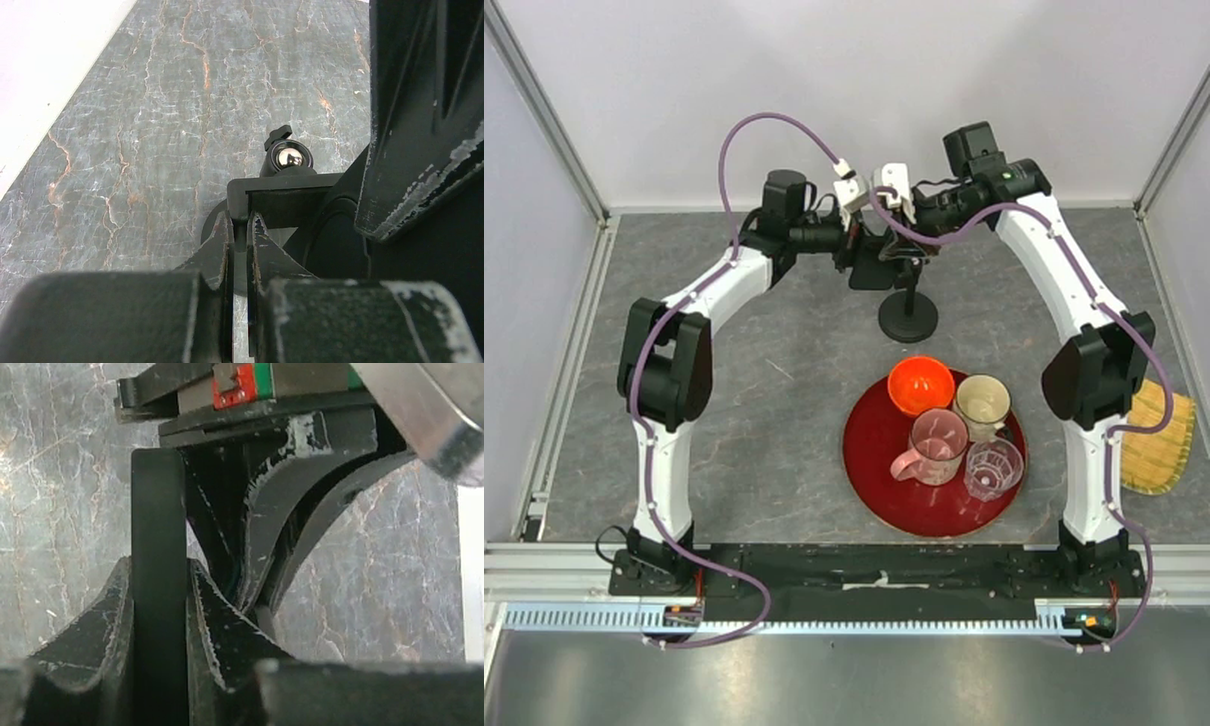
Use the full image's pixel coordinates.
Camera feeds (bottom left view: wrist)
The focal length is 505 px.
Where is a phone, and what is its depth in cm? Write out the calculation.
Pixel: (157, 506)
Opposite edges: (134, 606), (185, 606)
Apparent size = 185 − 134 = 51 px
Real size ≈ 1.1 cm
Distance from the camera = focal length × real size / apparent size = 505 × 1.1 / 51 = 10.9 cm
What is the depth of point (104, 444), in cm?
38.9
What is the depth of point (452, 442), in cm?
6.6
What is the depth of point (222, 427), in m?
0.143
